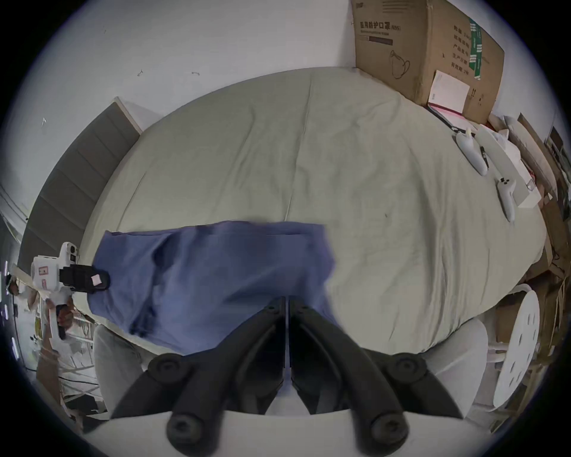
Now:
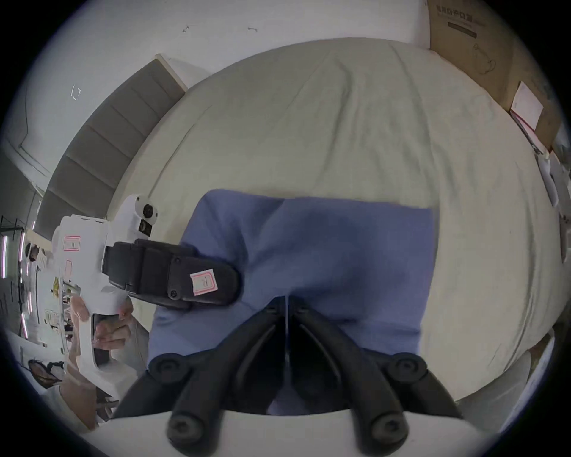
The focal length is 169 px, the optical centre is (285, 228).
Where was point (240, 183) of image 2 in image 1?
[170, 222]
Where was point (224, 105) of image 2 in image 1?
[166, 155]
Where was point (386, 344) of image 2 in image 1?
[246, 312]
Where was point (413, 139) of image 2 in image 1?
[282, 169]
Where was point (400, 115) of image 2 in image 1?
[279, 150]
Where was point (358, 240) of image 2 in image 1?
[224, 248]
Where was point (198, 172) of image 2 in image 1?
[147, 214]
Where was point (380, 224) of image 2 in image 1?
[237, 236]
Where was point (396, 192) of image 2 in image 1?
[256, 213]
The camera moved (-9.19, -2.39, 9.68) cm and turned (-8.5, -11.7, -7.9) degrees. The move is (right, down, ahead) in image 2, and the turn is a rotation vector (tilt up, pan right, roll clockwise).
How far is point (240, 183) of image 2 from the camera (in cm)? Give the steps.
In image 1: (170, 222)
Lens distortion: too large to triangulate
Depth ≈ 19.8 cm
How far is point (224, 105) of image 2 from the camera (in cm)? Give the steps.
In image 1: (166, 155)
Lens distortion: too large to triangulate
Depth ≈ 32.5 cm
